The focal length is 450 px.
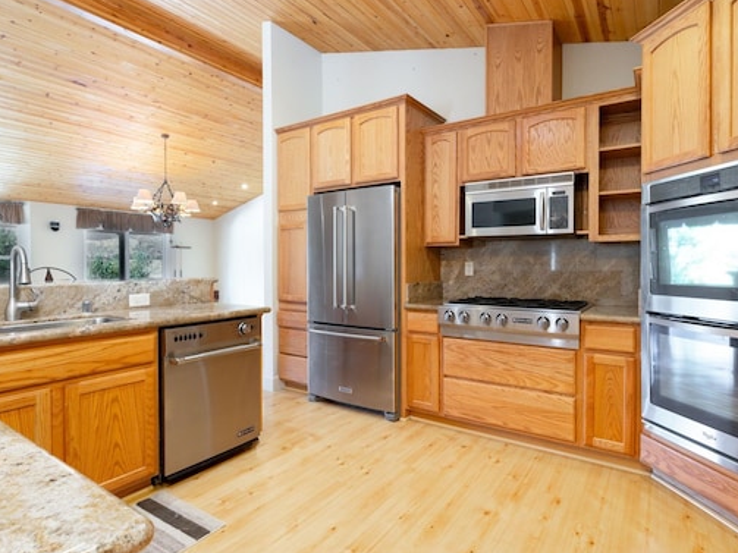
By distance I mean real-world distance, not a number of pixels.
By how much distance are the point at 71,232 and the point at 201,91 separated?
4.36 meters

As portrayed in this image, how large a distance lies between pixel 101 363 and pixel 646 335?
2.70 m

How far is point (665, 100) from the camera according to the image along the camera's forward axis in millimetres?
2198

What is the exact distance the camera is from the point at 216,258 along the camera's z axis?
10357 millimetres

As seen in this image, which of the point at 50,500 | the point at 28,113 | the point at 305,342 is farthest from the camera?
the point at 28,113

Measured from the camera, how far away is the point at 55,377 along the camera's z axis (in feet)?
6.57

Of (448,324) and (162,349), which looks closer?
(162,349)

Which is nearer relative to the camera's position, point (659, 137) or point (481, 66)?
point (659, 137)

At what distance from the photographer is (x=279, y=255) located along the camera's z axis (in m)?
4.11

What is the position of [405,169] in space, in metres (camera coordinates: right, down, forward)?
(0.28, -0.79, 3.34)

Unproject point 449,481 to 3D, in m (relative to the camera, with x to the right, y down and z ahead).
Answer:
(0.44, 1.12, 2.40)

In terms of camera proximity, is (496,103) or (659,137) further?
(496,103)

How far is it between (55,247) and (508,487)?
326 inches

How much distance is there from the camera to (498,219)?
10.3 feet

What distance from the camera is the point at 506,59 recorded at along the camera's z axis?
3.44 m

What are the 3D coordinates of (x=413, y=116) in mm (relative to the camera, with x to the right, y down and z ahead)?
(346, -1223, 3439)

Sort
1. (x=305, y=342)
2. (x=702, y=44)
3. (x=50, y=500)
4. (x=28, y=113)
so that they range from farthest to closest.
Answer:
1. (x=28, y=113)
2. (x=305, y=342)
3. (x=702, y=44)
4. (x=50, y=500)

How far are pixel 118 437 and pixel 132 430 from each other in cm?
7

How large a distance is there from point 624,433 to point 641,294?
31.4 inches

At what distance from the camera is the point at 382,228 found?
3.35m

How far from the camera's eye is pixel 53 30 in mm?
4174

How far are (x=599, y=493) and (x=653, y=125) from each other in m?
1.93

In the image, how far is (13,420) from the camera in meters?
1.88
